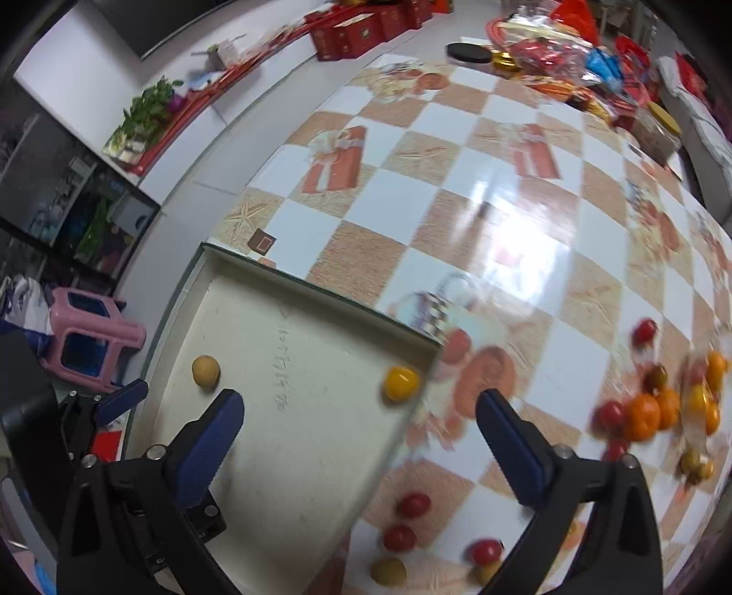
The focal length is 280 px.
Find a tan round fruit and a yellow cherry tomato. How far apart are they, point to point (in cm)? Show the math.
Tan round fruit: pixel (206, 371), depth: about 19.0 cm
Yellow cherry tomato: pixel (402, 383), depth: about 16.6 cm
Gap across the image: about 14.3 cm
Depth gap = 19.0 - 16.6 = 2.4 cm
Straight-line distance = sqrt(gap across the image^2 + depth gap^2) = sqrt(14.3^2 + 2.4^2) = 14.5 cm
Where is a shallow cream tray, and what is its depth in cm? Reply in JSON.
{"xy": [320, 294], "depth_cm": 18.0}
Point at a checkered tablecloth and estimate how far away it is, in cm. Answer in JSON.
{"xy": [456, 159], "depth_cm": 22.6}
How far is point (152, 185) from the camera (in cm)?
97.0
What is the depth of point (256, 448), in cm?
18.6
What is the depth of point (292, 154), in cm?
26.1
